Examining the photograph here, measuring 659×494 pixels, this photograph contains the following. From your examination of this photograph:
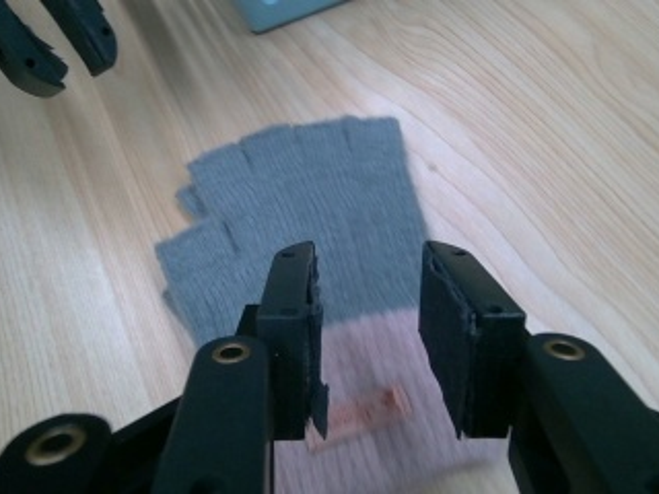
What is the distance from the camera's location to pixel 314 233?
184mm

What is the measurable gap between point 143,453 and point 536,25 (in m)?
0.278

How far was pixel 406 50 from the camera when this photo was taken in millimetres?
241

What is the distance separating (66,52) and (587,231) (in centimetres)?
28.2

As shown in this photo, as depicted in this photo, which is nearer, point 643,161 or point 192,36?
point 643,161

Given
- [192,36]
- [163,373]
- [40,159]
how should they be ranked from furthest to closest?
[192,36]
[40,159]
[163,373]

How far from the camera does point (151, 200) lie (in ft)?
0.673

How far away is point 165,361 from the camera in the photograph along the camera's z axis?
0.175 m

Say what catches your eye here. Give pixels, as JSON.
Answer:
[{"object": "small orange tag", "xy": [363, 410]}]

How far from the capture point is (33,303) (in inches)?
7.31

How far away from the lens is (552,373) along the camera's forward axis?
0.063 m

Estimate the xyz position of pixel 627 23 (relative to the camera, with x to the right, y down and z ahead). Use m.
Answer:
(0.166, -0.125, 0.247)

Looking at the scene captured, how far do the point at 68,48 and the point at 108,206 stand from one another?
110 millimetres

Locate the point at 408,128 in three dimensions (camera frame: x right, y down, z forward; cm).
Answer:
(3.9, -5.8, 21.9)

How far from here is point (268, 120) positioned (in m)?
0.222

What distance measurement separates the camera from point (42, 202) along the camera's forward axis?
206 mm

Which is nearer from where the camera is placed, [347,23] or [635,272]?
[635,272]
